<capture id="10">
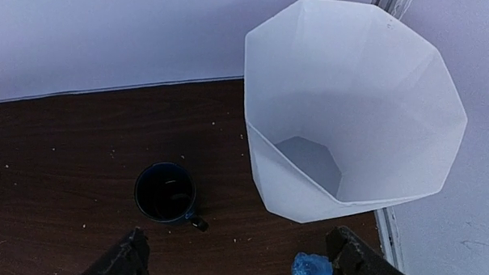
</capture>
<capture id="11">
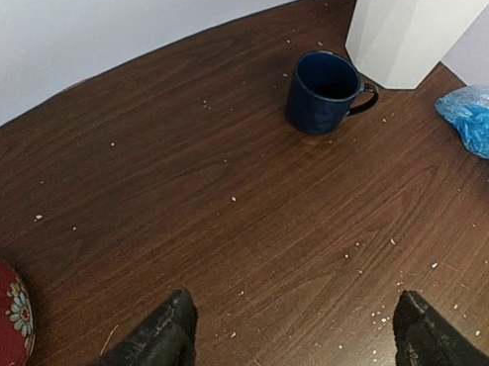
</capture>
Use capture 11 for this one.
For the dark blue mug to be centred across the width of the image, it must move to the left.
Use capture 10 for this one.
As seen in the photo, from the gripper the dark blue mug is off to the left.
